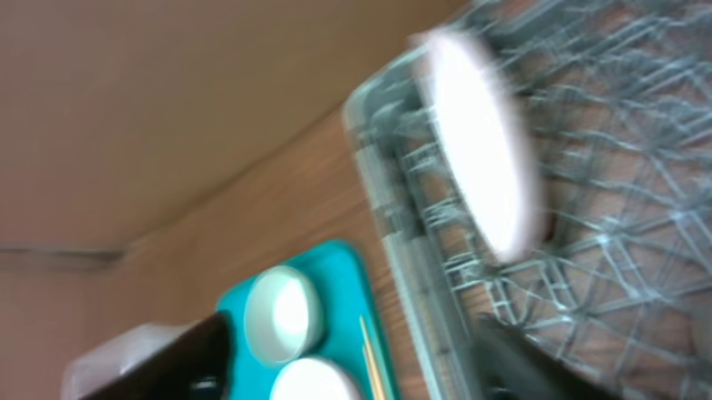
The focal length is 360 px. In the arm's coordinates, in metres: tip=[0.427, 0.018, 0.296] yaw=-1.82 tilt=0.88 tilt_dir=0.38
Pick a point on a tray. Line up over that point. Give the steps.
Tray: at (329, 265)
Going straight down, the gripper lands at: (541, 303)
Offset right in the image ≈ -0.256 m
Offset up in the image ≈ 0.043 m
Image right, in the arm's axes = (cos(yaw), sin(yaw)) = (cos(-1.82), sin(-1.82)) = (-0.247, -0.969)
Image up, in the arm's axes = (-sin(yaw), cos(yaw)) = (0.969, -0.247)
Move = offset right × image right + offset up × image up = -0.256 × (-0.247, -0.969) + 0.043 × (0.969, -0.247) = (0.105, 0.237) m
Goal = tip + move = (0.427, 0.018) + (0.105, 0.237) = (0.532, 0.255) m
Length of the move = √(0.105² + 0.237²) = 0.259 m
Lined up before the move (within 0.02 m)? 0.259 ≥ 0.02, so no
